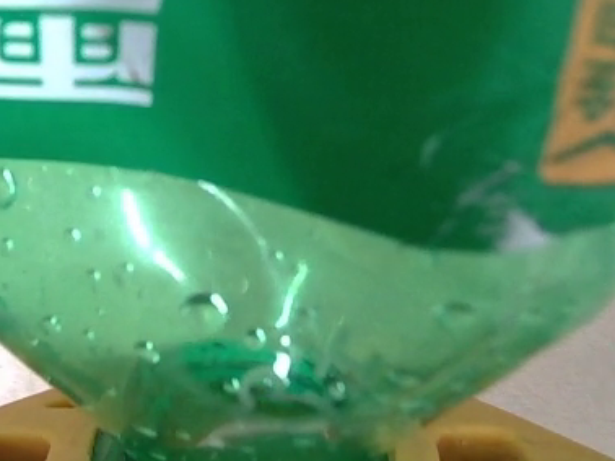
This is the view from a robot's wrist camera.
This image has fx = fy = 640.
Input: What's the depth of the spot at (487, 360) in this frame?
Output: 6.6 cm
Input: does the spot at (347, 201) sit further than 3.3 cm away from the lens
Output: yes
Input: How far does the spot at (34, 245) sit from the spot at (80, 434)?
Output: 2.7 cm
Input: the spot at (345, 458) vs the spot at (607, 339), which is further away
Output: the spot at (607, 339)
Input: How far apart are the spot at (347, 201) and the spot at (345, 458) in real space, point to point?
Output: 2.5 cm
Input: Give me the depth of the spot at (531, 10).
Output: 5.3 cm
